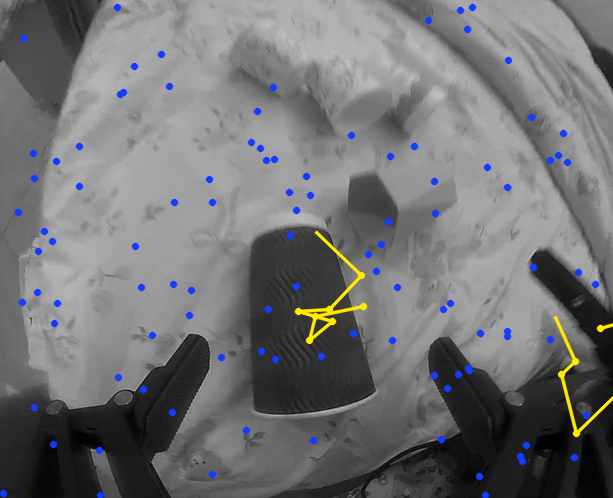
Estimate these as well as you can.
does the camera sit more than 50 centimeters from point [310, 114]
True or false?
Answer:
false
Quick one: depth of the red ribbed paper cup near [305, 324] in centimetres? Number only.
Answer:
15.9
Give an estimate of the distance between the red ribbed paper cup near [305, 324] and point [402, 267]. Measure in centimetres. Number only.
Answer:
13.5
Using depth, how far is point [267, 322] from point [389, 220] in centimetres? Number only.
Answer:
11.9
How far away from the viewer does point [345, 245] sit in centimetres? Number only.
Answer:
25.3
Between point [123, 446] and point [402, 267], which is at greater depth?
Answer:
point [402, 267]
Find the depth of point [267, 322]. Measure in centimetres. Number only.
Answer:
16.6
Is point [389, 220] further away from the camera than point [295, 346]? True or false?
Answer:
true
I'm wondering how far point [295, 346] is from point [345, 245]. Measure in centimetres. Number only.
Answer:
12.3
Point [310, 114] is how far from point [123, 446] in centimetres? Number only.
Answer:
29.8
